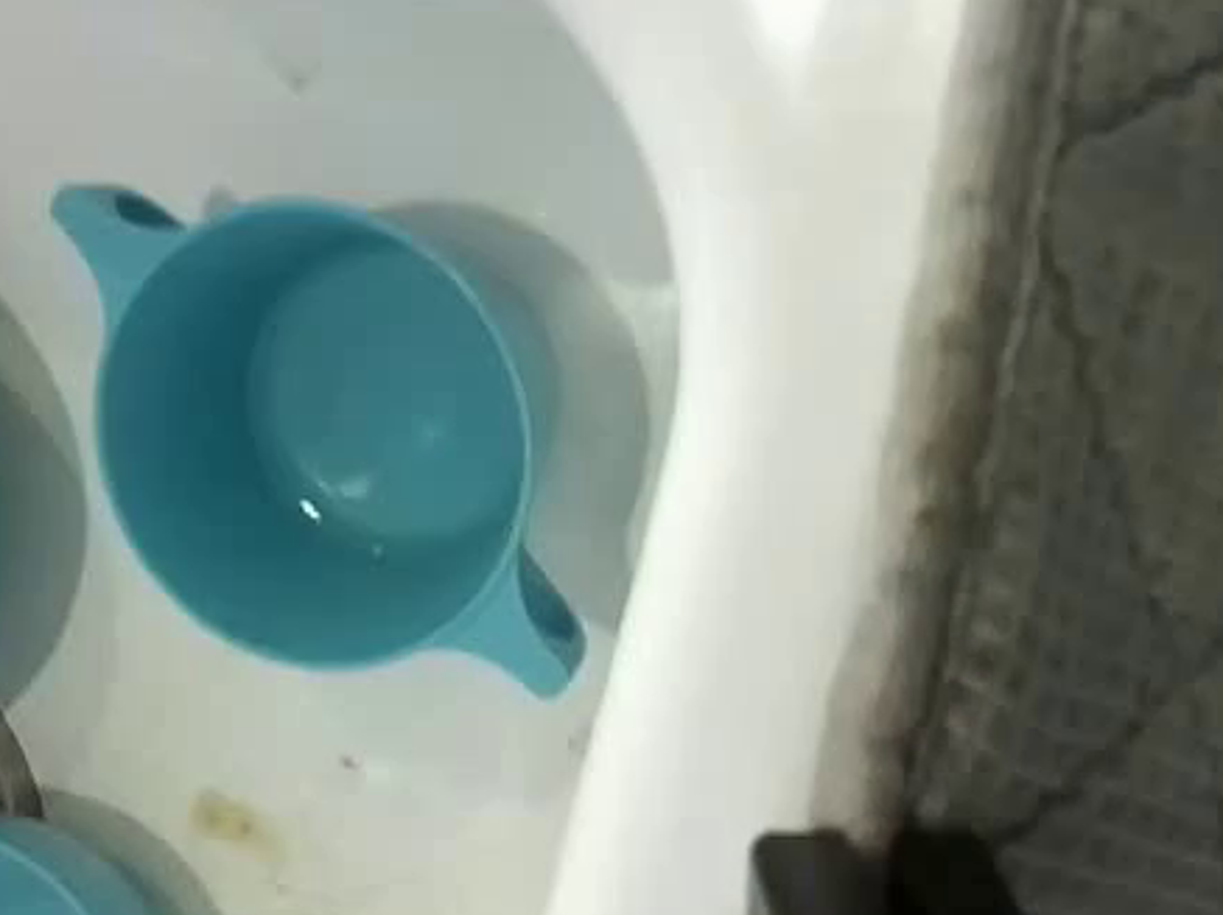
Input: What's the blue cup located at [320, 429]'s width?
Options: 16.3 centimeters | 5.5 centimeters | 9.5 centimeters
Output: 9.5 centimeters
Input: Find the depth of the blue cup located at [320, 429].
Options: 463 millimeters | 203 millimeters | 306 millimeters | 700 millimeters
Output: 463 millimeters
